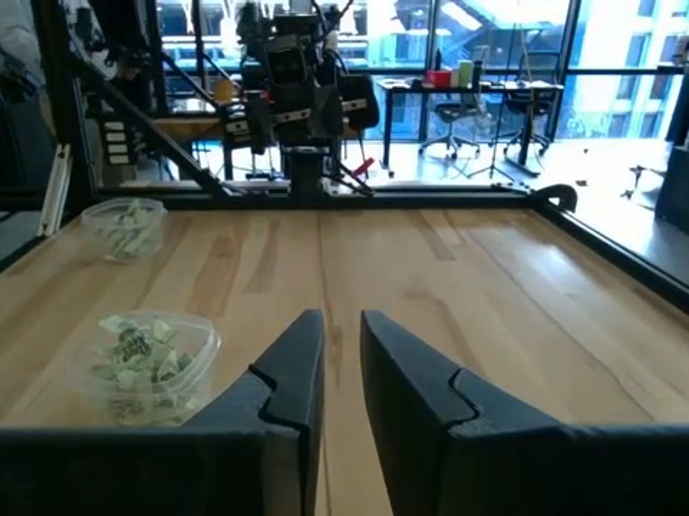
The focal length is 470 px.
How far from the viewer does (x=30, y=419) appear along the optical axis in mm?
306

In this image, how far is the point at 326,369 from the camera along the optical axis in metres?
0.38

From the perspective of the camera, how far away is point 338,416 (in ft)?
1.08

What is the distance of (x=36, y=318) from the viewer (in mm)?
423

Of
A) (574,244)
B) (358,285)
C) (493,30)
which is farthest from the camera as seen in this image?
(493,30)

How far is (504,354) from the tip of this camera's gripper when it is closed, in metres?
0.33

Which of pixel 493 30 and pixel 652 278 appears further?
pixel 493 30

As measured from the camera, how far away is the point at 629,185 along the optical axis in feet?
12.24

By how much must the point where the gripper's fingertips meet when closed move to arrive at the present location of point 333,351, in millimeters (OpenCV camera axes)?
(-11, 61, 290)

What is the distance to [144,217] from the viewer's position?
554mm

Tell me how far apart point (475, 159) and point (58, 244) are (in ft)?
12.92

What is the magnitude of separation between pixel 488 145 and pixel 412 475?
4422mm

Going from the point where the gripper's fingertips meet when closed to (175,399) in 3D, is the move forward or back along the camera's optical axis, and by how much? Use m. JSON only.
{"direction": "forward", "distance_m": 0.179}

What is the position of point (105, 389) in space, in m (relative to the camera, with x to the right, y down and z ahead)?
(-0.143, 0.079, 0.269)

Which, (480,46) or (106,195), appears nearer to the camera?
(106,195)

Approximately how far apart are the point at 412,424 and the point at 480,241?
23.76 inches

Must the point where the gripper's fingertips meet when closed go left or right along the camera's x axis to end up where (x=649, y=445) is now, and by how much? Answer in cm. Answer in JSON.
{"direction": "right", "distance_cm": 2.2}

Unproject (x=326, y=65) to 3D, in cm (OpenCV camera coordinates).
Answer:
(-2.3, -23.7, 57.4)

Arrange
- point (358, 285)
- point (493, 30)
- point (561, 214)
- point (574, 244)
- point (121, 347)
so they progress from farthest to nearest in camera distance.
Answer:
point (493, 30), point (561, 214), point (574, 244), point (358, 285), point (121, 347)

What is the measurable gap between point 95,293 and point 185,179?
42.3cm

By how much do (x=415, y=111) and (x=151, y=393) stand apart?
4.13 metres

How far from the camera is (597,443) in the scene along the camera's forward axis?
1.44 inches

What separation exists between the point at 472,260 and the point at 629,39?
4483 mm

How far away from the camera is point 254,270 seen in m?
0.54

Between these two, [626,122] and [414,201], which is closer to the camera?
[414,201]

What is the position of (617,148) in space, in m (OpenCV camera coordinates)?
(2.404, -0.971, 4.319)

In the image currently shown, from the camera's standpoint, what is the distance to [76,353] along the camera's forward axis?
0.38 metres
